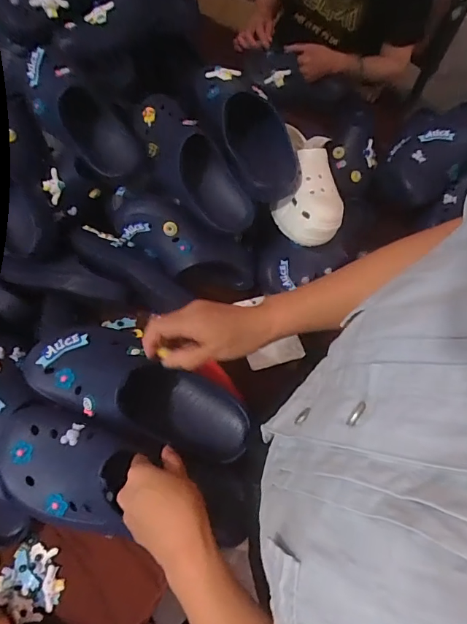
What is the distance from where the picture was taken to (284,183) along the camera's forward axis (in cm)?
72.7

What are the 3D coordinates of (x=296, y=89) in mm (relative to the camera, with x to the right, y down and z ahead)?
(156, -550, 1059)

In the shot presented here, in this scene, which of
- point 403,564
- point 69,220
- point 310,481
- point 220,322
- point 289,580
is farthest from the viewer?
point 69,220

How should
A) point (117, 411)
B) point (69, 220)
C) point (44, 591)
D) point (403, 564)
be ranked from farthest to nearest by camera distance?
point (69, 220) > point (44, 591) > point (117, 411) > point (403, 564)

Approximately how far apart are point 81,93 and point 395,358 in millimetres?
666

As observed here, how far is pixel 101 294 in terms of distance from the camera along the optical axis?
2.652 ft

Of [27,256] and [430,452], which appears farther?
[27,256]

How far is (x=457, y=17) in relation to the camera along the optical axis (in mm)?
1128

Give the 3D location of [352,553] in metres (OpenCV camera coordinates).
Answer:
(0.053, 0.108, 0.191)

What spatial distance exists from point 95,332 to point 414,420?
1.429ft

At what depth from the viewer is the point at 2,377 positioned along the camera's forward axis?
2.207 feet

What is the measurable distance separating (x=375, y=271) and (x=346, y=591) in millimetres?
318

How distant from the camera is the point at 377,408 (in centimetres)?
21.9

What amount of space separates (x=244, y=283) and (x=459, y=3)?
0.946 m

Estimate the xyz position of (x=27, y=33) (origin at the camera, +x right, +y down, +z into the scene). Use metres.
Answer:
(-0.379, -0.511, 0.788)

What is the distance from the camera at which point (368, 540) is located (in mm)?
187

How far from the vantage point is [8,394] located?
0.654 m

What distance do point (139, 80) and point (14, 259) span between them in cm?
40.6

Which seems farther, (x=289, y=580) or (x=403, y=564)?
(x=289, y=580)

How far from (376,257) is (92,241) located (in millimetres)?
556

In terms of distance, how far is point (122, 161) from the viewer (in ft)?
2.339

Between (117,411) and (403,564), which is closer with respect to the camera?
(403,564)

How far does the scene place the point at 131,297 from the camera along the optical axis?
2.702ft
